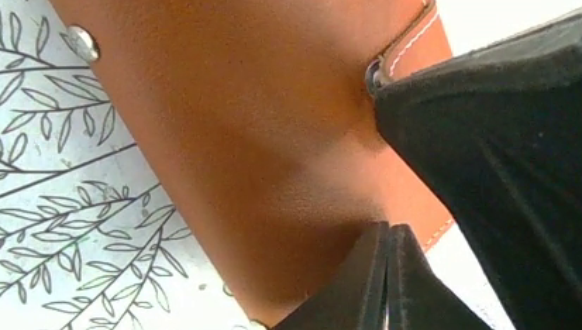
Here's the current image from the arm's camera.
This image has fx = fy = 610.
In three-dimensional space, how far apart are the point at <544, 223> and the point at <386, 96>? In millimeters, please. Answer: They're about 47 millimeters apart.
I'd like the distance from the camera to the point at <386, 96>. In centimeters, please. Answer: Maybe 12.2 centimeters.
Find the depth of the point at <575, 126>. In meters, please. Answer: The depth is 0.072 meters.
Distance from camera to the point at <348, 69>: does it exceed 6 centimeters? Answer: Yep.
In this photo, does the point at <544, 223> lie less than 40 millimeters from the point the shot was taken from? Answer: Nope.
